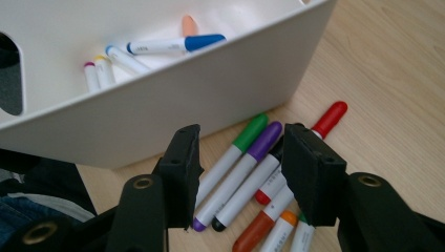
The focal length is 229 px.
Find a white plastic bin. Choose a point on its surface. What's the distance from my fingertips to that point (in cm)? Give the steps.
Where the fingertips would meet: pixel (240, 139), depth ~ 11.2 cm
White plastic bin: pixel (173, 99), depth ~ 14.7 cm
Ahead = object depth - fingertip depth = 14.7 - 11.2 = 3.5 cm
Right of the fingertips ~ -4.0 cm
Down from the fingertips ~ -2.4 cm
Straight-line distance = sqrt(ahead**2 + right**2 + down**2) = sqrt(3.5**2 + (-4.0)**2 + (-2.4)**2) = 5.8 cm
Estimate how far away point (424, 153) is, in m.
0.22
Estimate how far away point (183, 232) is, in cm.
22.5
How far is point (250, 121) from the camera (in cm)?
25.3
